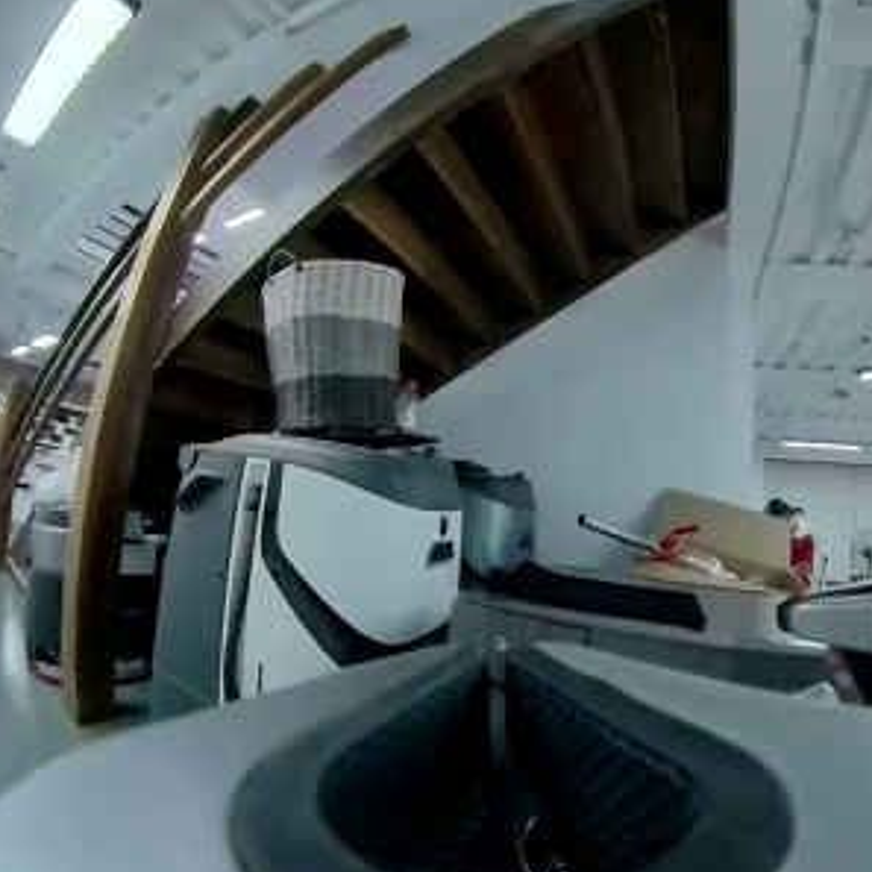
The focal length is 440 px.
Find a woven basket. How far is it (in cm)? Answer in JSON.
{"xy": [333, 318], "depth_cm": 102.3}
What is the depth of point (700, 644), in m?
0.487
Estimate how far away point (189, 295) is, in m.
1.303
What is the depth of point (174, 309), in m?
1.333
